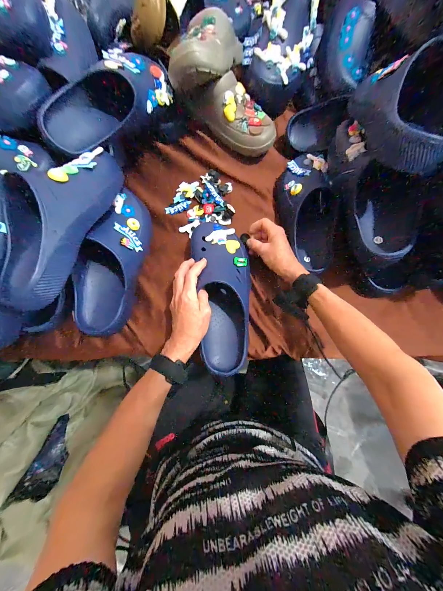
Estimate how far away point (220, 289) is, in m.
0.366
